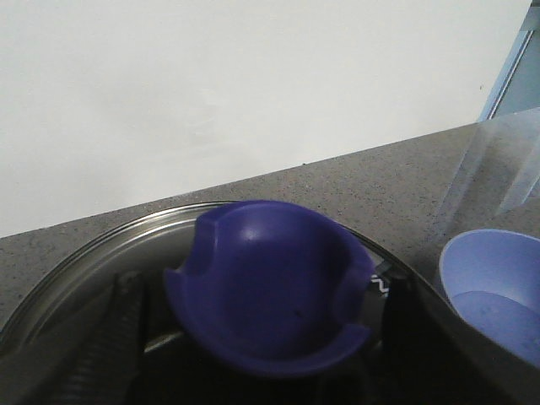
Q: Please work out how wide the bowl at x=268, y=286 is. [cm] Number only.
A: 5.5
